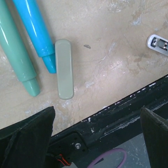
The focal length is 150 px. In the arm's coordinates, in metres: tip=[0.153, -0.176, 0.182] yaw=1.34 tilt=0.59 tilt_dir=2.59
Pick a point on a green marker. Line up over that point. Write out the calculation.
Green marker: at (10, 45)
Where the gripper would land: (83, 73)
Error right in the picture ≈ -0.117 m
Error up in the picture ≈ 0.058 m
Picture right, in the arm's axes = (cos(yaw), sin(yaw)) = (cos(1.34), sin(1.34)) = (0.229, 0.973)
Picture up, in the arm's axes = (-sin(yaw), cos(yaw)) = (-0.973, 0.229)
Move = error right * picture right + error up * picture up = -0.117 * (0.229, 0.973) + 0.058 * (-0.973, 0.229) = (-0.083, -0.101) m
Goal = tip + move = (0.153, -0.176) + (-0.083, -0.101) = (0.070, -0.277) m
Length of the move = sqrt((-0.083)^2 + (-0.101)^2) = 0.131 m
Lined up before moving (within 0.02 m)? 0.131 >= 0.02, so no
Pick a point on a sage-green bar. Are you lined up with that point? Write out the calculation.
Sage-green bar: at (64, 68)
Where the gripper would land: (83, 73)
Error right in the picture ≈ -0.035 m
Error up in the picture ≈ 0.021 m
Picture right, in the arm's axes = (cos(yaw), sin(yaw)) = (cos(1.34), sin(1.34)) = (0.229, 0.973)
Picture up, in the arm's axes = (-sin(yaw), cos(yaw)) = (-0.973, 0.229)
Move = error right * picture right + error up * picture up = -0.035 * (0.229, 0.973) + 0.021 * (-0.973, 0.229) = (-0.028, -0.029) m
Goal = tip + move = (0.153, -0.176) + (-0.028, -0.029) = (0.125, -0.205) m
Length of the move = sqrt((-0.028)^2 + (-0.029)^2) = 0.040 m
Lined up (within 0.02 m)? 0.040 >= 0.02, so no
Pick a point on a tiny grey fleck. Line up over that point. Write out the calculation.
Tiny grey fleck: at (87, 46)
Where the gripper would land: (83, 73)
Error right in the picture ≈ 0.010 m
Error up in the picture ≈ 0.056 m
Picture right, in the arm's axes = (cos(yaw), sin(yaw)) = (cos(1.34), sin(1.34)) = (0.229, 0.973)
Picture up, in the arm's axes = (-sin(yaw), cos(yaw)) = (-0.973, 0.229)
Move = error right * picture right + error up * picture up = 0.010 * (0.229, 0.973) + 0.056 * (-0.973, 0.229) = (-0.052, 0.023) m
Goal = tip + move = (0.153, -0.176) + (-0.052, 0.023) = (0.101, -0.153) m
Length of the move = sqrt((-0.052)^2 + 0.023^2) = 0.057 m
Lined up before moving (within 0.02 m)? 0.057 >= 0.02, so no
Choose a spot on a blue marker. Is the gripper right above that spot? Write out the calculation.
Blue marker: at (35, 31)
Where the gripper would land: (83, 73)
Error right in the picture ≈ -0.077 m
Error up in the picture ≈ 0.079 m
Picture right, in the arm's axes = (cos(yaw), sin(yaw)) = (cos(1.34), sin(1.34)) = (0.229, 0.973)
Picture up, in the arm's axes = (-sin(yaw), cos(yaw)) = (-0.973, 0.229)
Move = error right * picture right + error up * picture up = -0.077 * (0.229, 0.973) + 0.079 * (-0.973, 0.229) = (-0.095, -0.057) m
Goal = tip + move = (0.153, -0.176) + (-0.095, -0.057) = (0.058, -0.233) m
Length of the move = sqrt((-0.095)^2 + (-0.057)^2) = 0.111 m
Lined up (within 0.02 m)? 0.111 >= 0.02, so no
